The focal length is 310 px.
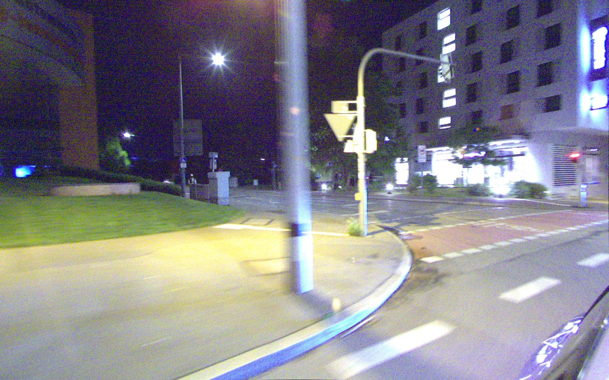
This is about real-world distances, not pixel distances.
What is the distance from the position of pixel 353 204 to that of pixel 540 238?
10.7 metres

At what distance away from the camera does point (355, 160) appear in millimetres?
29004

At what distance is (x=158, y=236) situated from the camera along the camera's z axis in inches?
294

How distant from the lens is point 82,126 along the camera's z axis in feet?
113

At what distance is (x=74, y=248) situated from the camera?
611 centimetres

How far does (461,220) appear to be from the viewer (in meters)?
11.6

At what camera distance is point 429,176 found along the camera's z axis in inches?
1026

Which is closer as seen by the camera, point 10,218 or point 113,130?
point 10,218

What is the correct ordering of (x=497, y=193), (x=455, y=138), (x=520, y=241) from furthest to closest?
(x=455, y=138) → (x=497, y=193) → (x=520, y=241)

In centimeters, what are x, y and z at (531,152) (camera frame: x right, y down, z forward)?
(2026, -286, 2763)

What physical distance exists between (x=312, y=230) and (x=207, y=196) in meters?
11.4

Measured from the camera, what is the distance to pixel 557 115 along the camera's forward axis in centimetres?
2588

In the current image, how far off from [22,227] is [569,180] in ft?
121

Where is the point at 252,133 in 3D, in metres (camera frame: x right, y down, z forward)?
(-7.82, -8.35, 51.86)

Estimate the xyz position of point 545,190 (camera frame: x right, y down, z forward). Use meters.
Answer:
(18.00, 0.30, 23.15)

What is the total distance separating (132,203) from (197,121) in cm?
1375

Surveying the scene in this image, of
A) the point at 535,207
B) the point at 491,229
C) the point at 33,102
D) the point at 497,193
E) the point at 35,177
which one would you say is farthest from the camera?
the point at 33,102

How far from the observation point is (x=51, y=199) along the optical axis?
32.1ft

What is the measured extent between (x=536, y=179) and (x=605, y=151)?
38.3 feet

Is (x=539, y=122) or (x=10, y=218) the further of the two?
(x=539, y=122)

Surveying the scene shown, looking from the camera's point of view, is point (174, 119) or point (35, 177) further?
point (174, 119)

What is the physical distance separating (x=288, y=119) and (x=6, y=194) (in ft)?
41.0

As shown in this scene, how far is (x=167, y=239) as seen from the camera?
7128 millimetres
